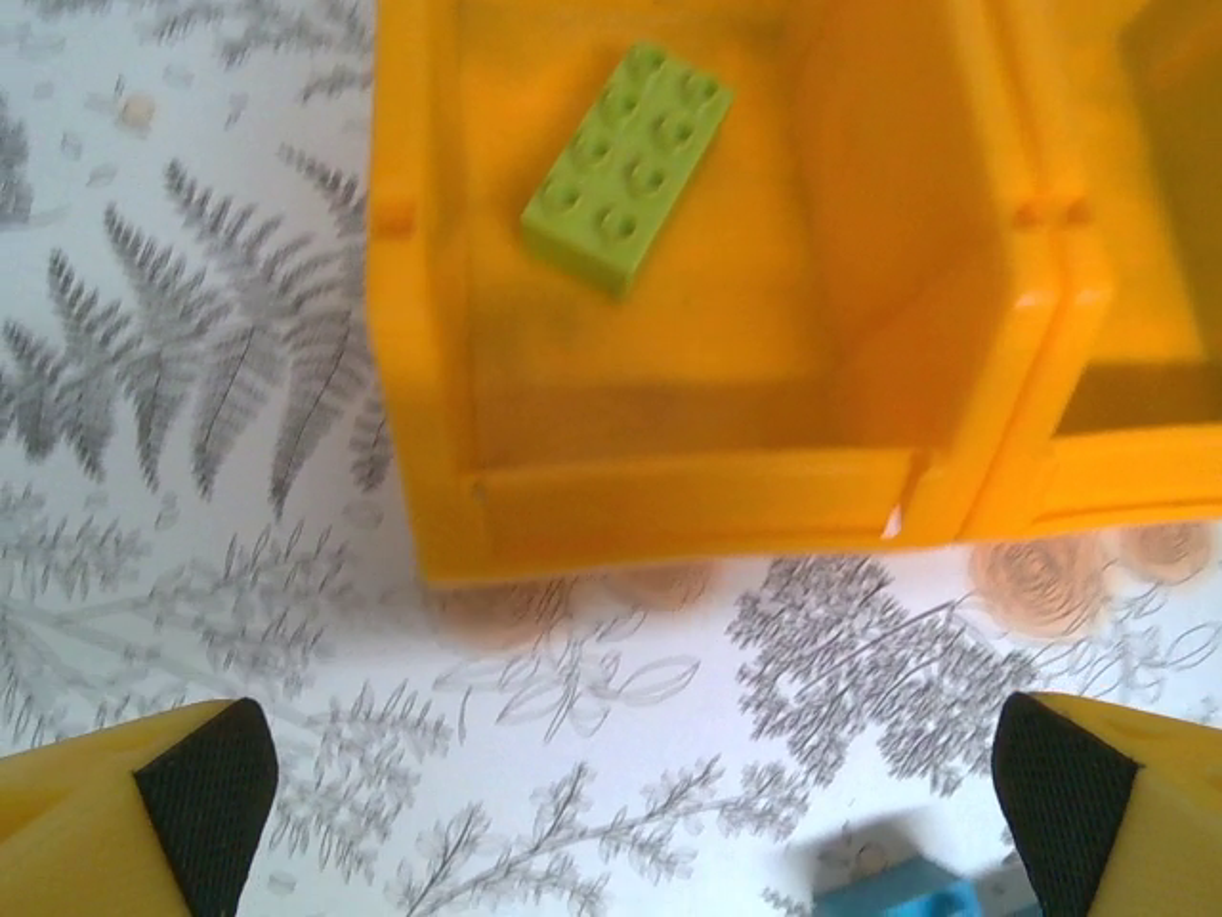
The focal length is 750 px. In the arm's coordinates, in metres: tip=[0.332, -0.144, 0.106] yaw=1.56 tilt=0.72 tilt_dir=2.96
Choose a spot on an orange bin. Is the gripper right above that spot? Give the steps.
Orange bin: pixel (669, 507)
Going straight down, the gripper lands at: (575, 696)
Gap right in the picture ≈ 0.016 m
Gap up in the picture ≈ 0.039 m
Picture right, in the arm's axes = (cos(yaw), sin(yaw)) = (cos(1.56), sin(1.56)) = (0.011, 1.000)
Picture up, in the arm's axes = (-sin(yaw), cos(yaw)) = (-1.000, 0.011)
Move = gap right × picture right + gap up × picture up = 0.016 × (0.011, 1.000) + 0.039 × (-1.000, 0.011) = (-0.039, 0.016) m
Target = tip + move = (0.332, -0.144) + (-0.039, 0.016) = (0.293, -0.128) m
Length of the move = √((-0.039)² + 0.016²) = 0.042 m
Lined up (within 0.02 m)? 0.042 ≥ 0.02, so no
